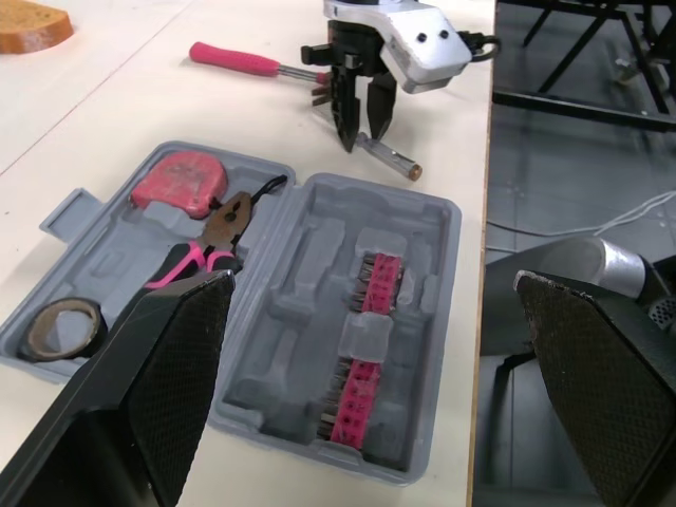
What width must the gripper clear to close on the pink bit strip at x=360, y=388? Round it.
2cm.
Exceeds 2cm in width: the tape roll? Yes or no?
Yes.
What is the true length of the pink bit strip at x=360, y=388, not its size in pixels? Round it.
5cm.
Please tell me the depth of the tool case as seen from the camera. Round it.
29cm.
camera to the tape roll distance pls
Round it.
24cm.
